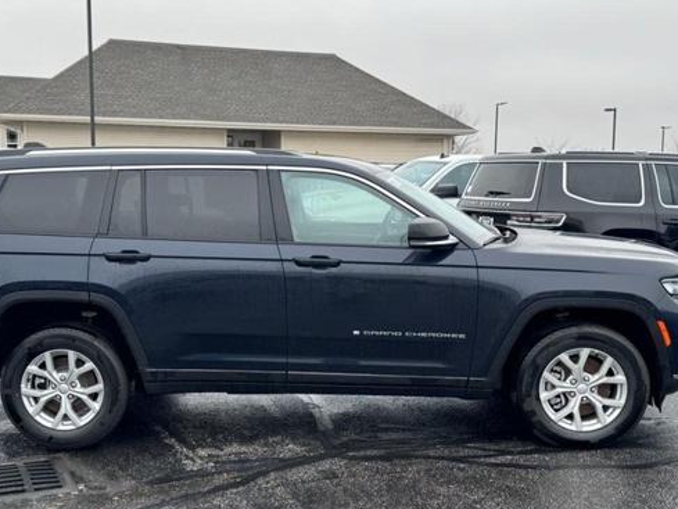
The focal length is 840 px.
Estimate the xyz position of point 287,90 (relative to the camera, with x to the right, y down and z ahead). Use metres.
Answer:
(-1.81, -5.75, 29.77)

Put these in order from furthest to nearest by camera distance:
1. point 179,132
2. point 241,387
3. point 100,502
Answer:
point 179,132 → point 241,387 → point 100,502

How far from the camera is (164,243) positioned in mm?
5234

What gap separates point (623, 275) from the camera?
17.5ft

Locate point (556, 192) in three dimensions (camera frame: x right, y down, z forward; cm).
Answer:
(236, -67, 924)

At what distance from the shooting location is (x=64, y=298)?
16.9 feet

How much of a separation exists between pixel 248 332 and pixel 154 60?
1026 inches

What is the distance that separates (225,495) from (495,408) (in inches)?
99.9

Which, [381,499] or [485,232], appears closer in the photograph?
[381,499]

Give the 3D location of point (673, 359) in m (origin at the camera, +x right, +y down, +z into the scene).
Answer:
(2.12, 0.67, 5.40)

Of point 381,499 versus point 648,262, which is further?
point 648,262

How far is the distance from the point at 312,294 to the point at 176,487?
1.41 meters

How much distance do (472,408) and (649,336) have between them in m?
1.49

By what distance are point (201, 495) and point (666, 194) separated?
6699 millimetres

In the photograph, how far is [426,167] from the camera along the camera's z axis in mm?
15679

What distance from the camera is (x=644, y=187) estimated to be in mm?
9302

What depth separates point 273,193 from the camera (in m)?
5.37

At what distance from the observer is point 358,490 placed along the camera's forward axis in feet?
15.4

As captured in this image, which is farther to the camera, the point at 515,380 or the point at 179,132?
the point at 179,132

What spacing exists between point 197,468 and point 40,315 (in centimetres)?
144

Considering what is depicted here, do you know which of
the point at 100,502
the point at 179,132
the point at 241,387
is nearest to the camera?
the point at 100,502

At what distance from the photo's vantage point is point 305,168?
541cm

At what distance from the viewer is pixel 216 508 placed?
4.43 metres
